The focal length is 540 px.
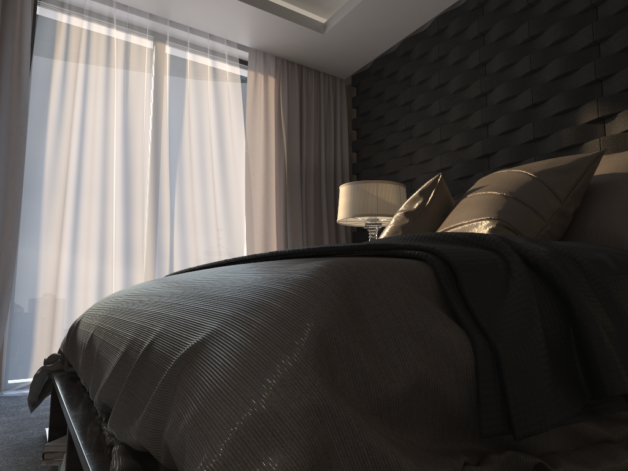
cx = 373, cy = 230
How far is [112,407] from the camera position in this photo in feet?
3.19

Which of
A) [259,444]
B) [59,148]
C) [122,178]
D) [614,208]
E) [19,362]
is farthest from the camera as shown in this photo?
[122,178]

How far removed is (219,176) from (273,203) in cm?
45

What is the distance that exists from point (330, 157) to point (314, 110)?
0.42 meters

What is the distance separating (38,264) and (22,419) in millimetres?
1078

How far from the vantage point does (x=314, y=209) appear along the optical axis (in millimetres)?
4470

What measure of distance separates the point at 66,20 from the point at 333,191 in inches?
88.1

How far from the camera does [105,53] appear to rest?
11.7 ft

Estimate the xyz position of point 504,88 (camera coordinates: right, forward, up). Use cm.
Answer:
(78, 320, 84)

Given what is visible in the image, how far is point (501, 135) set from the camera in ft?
10.6

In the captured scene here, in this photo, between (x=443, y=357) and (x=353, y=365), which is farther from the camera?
(x=443, y=357)

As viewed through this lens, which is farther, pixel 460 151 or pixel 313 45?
pixel 313 45

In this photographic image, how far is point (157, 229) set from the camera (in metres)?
3.66

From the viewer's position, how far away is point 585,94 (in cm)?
276

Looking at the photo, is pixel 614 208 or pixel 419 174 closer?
pixel 614 208

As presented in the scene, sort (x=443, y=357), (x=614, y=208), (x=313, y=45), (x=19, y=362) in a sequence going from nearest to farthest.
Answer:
1. (x=443, y=357)
2. (x=614, y=208)
3. (x=19, y=362)
4. (x=313, y=45)

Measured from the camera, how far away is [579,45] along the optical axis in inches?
110

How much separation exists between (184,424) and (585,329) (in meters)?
0.53

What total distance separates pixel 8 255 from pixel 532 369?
10.6 ft

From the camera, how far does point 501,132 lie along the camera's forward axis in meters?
3.21

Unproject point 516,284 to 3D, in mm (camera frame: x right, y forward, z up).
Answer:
(198, 746, -75)

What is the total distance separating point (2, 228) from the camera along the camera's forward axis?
2986 mm

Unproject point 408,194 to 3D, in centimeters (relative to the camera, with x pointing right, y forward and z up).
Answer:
(26, 396, 26)
